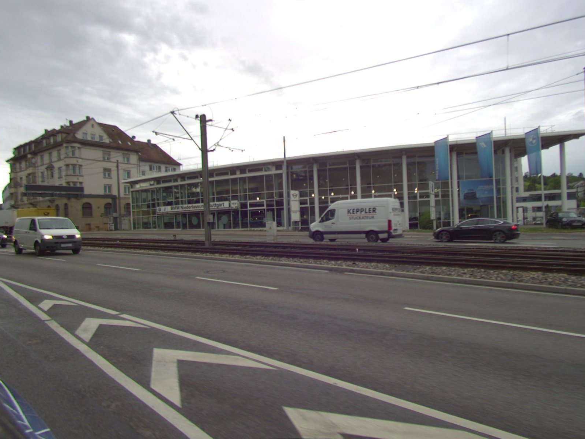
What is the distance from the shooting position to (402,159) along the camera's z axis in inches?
1645

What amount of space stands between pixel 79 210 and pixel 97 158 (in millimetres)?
10425

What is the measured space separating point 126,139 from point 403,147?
63.5 metres

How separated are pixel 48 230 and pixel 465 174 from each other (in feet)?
127

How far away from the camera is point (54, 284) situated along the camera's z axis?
945cm

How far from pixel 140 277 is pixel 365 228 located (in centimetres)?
1358

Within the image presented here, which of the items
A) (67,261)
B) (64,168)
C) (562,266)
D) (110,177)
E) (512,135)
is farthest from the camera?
(110,177)

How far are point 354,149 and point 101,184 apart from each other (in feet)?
181

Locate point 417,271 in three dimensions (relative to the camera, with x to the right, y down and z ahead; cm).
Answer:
(352, 141, 1012)

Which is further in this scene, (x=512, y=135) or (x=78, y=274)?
(x=512, y=135)

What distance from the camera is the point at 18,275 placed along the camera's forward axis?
11.1 metres

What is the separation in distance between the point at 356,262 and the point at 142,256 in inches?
398

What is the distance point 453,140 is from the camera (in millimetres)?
37381

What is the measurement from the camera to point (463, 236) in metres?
20.8

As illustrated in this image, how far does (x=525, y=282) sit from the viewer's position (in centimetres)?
824

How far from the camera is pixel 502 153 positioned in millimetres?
39838

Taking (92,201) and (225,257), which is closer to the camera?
(225,257)

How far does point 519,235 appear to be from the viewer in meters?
19.2

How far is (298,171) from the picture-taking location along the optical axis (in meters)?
45.5

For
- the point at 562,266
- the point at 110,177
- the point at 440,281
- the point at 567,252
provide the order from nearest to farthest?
the point at 440,281
the point at 562,266
the point at 567,252
the point at 110,177

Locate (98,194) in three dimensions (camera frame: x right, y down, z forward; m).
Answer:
(-37.89, -4.79, 72.56)

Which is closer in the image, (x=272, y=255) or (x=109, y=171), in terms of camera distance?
(x=272, y=255)

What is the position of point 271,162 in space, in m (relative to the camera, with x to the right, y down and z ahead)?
(-2.51, -6.71, 44.73)
